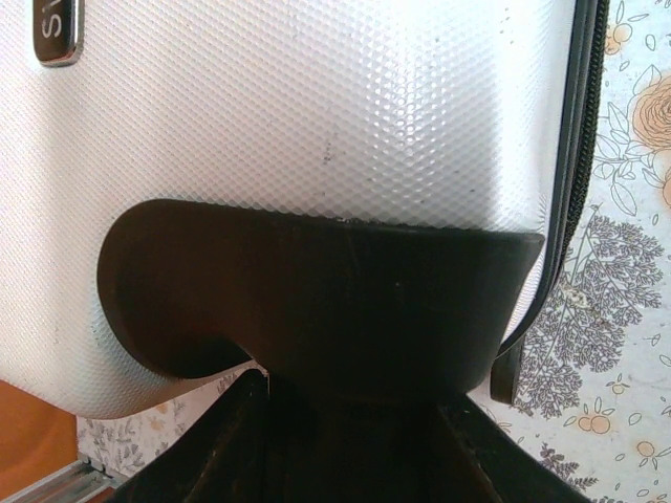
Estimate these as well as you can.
Estimate how far from the lens the black moulded fitting @ x=315, y=304 is. (Unit: mm) Reply in plain English. The scene depth at the black moulded fitting @ x=315, y=304 is 65 millimetres.
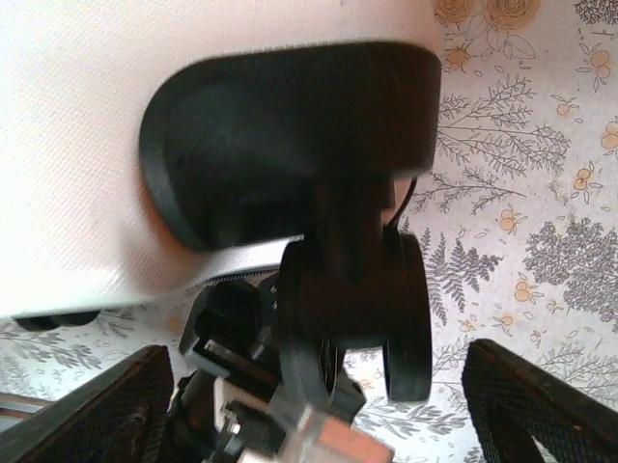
Estimate how far from the lens the spot at pixel x=553, y=324 is. (Unit: mm) Reply in plain English. The scene depth at the spot at pixel x=553, y=324 is 301 millimetres.
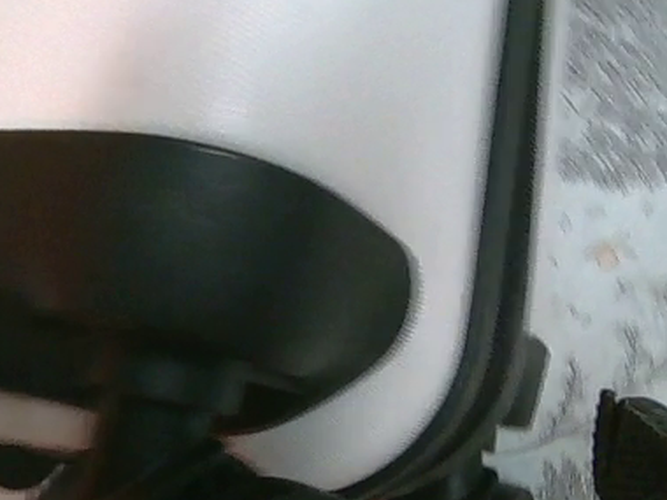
Estimate how far from the lens the spot at pixel x=215, y=299 is. (Unit: mm) Reply in plain English. The scene depth at the spot at pixel x=215, y=299 is 102 millimetres.
